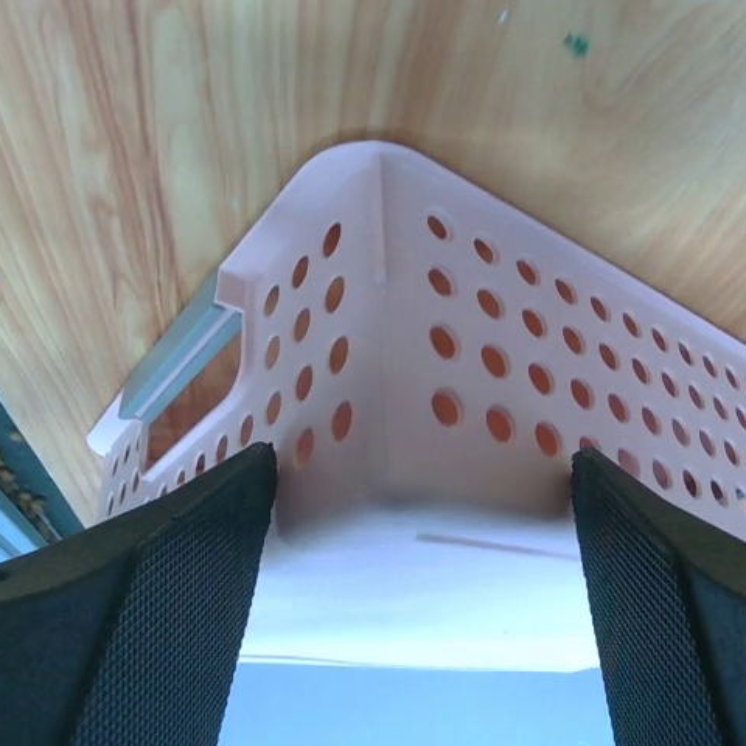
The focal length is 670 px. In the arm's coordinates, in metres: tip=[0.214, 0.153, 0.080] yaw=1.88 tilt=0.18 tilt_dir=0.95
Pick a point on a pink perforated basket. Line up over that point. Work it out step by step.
Pink perforated basket: at (460, 353)
Going straight down, the gripper lands at: (421, 456)
Gap right in the picture ≈ 0.009 m
Gap up in the picture ≈ 0.019 m
Picture right, in the arm's axes = (cos(yaw), sin(yaw)) = (cos(1.88), sin(1.88)) = (-0.304, 0.953)
Picture up, in the arm's axes = (-sin(yaw), cos(yaw)) = (-0.953, -0.304)
Move = gap right × picture right + gap up × picture up = 0.009 × (-0.304, 0.953) + 0.019 × (-0.953, -0.304) = (-0.021, 0.003) m
Target = tip + move = (0.214, 0.153) + (-0.021, 0.003) = (0.193, 0.156) m
Distance to move = √((-0.021)² + 0.003²) = 0.021 m
Already lined up (within 0.02 m)? 0.021 ≥ 0.02, so no
